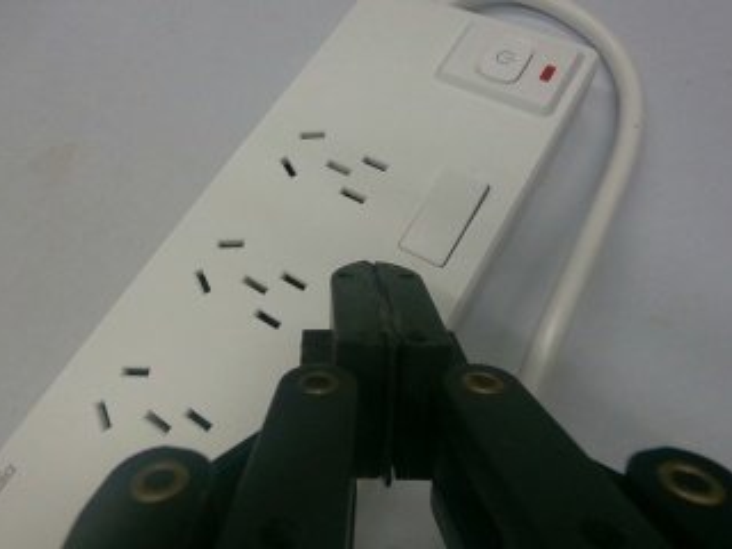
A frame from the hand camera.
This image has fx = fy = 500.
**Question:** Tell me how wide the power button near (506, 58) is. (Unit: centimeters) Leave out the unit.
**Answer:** 1.3

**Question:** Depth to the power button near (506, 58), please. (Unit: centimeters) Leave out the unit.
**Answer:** 15.6

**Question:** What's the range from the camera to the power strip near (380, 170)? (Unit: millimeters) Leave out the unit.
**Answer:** 150

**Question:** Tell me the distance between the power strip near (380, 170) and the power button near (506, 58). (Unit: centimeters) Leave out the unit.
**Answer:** 5.5

